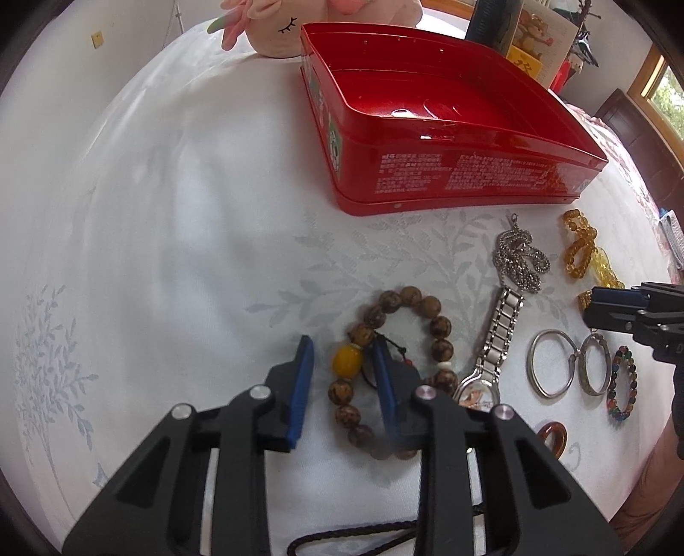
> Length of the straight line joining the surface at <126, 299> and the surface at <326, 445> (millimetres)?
148 millimetres
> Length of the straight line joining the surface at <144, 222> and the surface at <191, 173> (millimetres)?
52 millimetres
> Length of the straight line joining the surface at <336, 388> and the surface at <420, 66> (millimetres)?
363 millimetres
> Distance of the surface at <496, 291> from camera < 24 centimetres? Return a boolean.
true
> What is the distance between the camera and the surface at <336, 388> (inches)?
4.4 inches
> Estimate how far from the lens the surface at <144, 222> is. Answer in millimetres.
147 millimetres
